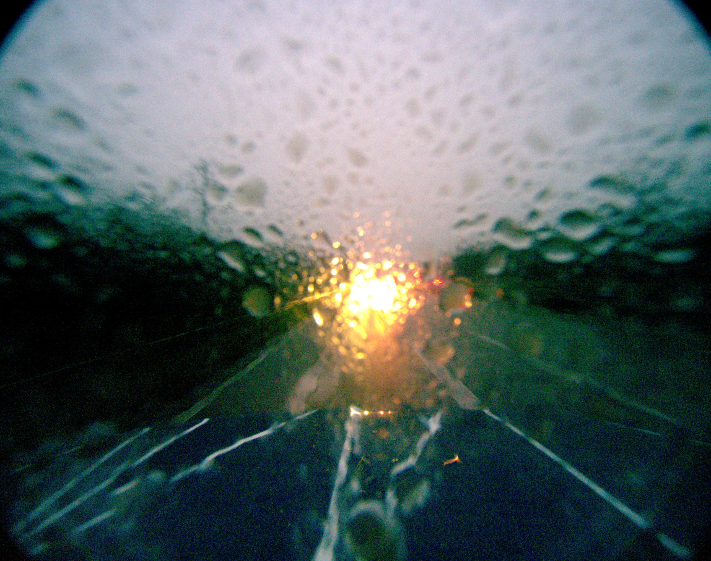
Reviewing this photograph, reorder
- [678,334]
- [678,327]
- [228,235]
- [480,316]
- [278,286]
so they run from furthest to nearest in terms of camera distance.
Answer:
[278,286] > [228,235] > [480,316] > [678,327] > [678,334]

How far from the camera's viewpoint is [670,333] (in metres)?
6.87

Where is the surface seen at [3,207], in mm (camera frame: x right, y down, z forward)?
(-11827, -2420, 8535)

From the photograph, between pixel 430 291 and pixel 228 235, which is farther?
pixel 430 291

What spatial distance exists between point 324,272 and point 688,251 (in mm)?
53627

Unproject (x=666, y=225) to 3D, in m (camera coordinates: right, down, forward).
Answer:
(52.14, -9.27, 42.13)

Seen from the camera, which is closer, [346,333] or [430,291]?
[346,333]

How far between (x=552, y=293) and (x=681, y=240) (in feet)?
148

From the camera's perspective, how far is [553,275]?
41.7 meters

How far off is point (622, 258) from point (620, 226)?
14647 millimetres

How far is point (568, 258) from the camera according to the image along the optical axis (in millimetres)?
41579

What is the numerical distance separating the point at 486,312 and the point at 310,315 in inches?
339

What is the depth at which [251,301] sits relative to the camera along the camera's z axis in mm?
20355

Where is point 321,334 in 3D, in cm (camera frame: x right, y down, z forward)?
(-114, 177, 824)

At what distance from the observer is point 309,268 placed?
5444 cm

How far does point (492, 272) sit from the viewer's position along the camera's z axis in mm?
74069

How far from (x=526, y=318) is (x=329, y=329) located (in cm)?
786

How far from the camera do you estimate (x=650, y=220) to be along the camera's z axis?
4191 cm

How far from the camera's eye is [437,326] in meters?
8.99

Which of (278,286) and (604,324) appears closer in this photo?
(604,324)

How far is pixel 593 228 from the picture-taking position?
61.0 metres

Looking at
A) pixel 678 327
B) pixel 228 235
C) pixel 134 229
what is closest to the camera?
pixel 678 327

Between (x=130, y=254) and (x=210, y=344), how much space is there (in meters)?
12.5
